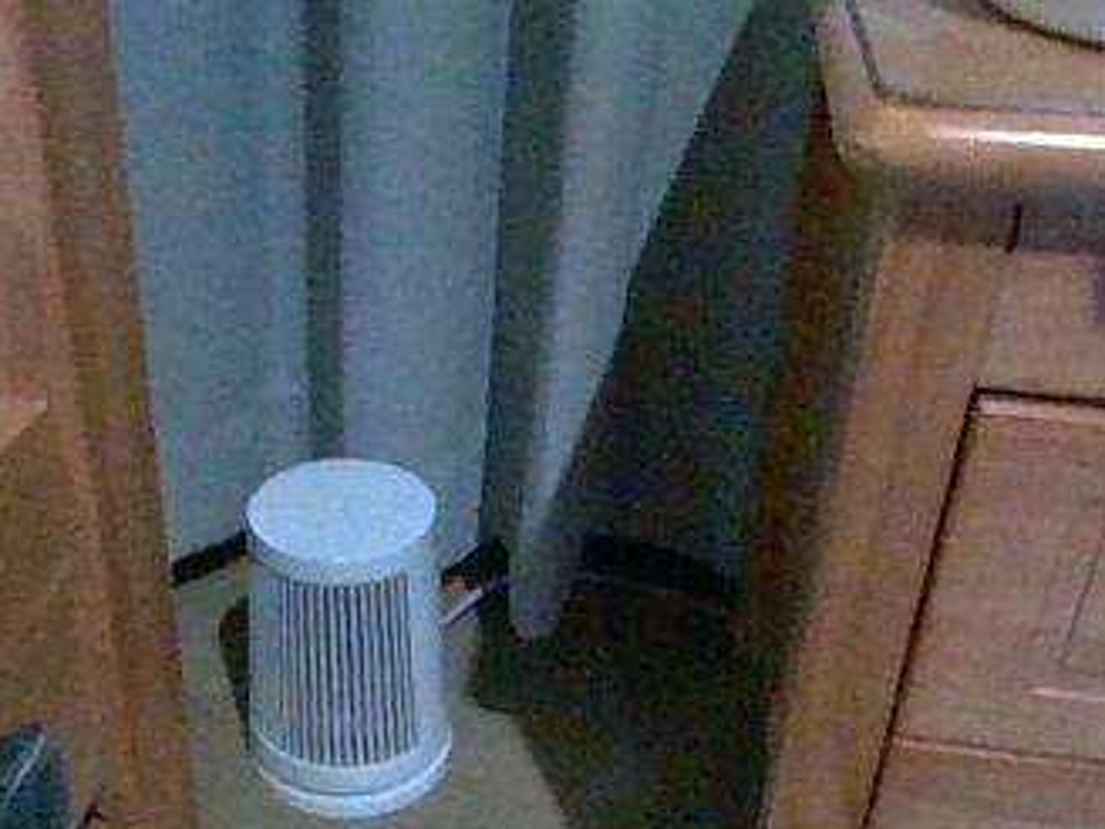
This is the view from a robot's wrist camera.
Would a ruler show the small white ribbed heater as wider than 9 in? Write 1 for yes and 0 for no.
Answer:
0
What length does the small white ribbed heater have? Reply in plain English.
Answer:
Around 8.7 in long.
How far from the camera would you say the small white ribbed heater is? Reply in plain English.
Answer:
Maybe 30.8 in.
